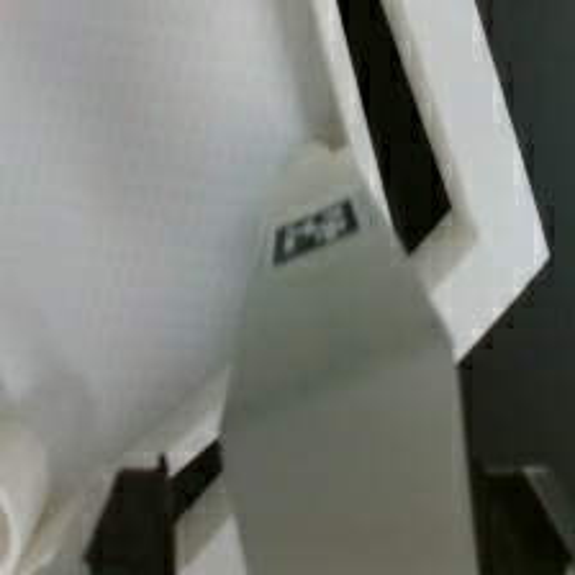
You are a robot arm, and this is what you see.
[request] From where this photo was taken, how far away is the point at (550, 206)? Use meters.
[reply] 0.179 meters
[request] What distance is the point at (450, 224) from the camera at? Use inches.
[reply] 6.7 inches
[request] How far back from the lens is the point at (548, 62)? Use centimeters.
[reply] 16.8 centimeters
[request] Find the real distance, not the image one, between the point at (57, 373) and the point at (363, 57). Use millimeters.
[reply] 162 millimeters
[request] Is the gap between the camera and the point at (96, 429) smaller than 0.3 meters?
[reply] yes
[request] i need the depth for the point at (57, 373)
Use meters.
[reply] 0.193 meters
